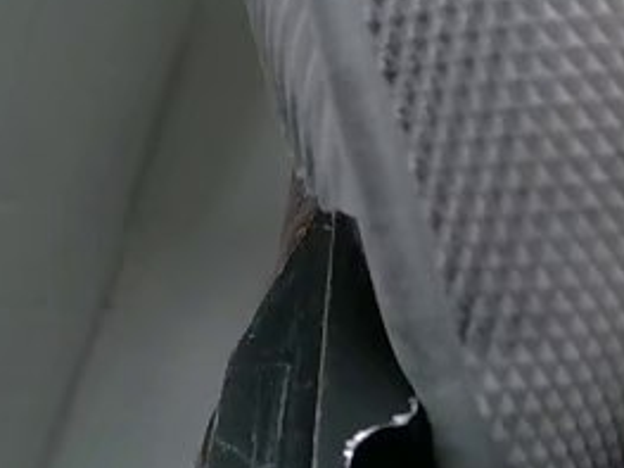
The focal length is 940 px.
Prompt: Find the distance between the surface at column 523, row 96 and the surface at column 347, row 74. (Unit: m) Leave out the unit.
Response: 0.012

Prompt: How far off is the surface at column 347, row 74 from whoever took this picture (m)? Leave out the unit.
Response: 0.062

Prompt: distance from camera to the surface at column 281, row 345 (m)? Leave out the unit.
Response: 0.066

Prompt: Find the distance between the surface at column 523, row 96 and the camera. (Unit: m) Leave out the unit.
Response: 0.057

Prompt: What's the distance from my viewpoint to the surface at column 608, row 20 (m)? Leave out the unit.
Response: 0.057

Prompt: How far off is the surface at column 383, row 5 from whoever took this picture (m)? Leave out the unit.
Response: 0.061

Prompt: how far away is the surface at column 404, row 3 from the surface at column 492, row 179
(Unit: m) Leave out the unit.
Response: 0.013

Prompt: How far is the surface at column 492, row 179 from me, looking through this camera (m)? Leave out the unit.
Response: 0.058

